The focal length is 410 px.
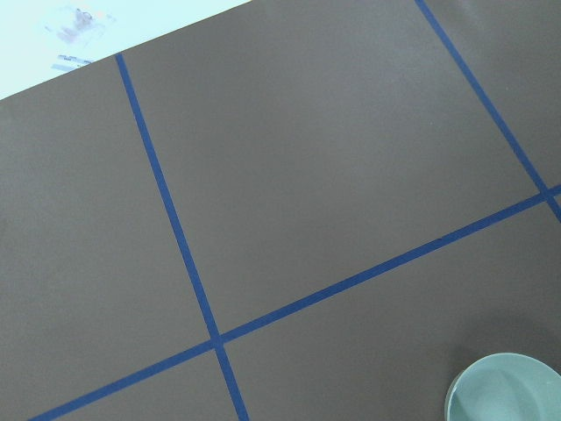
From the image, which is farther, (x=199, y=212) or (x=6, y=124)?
(x=6, y=124)

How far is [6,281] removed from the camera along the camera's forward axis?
1.538 feet

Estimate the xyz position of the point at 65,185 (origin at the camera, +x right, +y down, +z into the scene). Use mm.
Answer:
(-263, -33, 498)

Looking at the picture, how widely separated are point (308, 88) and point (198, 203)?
0.199 metres

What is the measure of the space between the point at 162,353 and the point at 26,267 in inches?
7.58

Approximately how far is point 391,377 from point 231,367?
165 mm

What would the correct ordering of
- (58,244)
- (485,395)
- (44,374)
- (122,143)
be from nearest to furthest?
(485,395)
(44,374)
(58,244)
(122,143)

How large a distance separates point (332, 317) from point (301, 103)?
0.260m

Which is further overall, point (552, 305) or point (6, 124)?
point (6, 124)

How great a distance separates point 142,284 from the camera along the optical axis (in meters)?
0.458

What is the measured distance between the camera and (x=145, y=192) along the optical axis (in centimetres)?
48.9

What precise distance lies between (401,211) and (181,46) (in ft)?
1.173

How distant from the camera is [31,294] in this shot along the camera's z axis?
1.520ft

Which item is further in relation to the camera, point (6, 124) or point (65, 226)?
point (6, 124)

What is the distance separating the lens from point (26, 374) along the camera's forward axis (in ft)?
1.441

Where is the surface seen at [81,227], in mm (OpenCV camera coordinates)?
(-235, 18, 481)

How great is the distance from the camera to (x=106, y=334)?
44.6 centimetres

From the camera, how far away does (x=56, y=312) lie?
456 millimetres

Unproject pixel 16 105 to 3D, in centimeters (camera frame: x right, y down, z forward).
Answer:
(-34.8, -14.0, 53.3)

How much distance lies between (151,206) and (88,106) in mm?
167

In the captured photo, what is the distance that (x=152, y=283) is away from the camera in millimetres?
458

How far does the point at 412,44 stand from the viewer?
1.712ft

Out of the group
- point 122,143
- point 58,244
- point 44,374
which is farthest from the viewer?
point 122,143
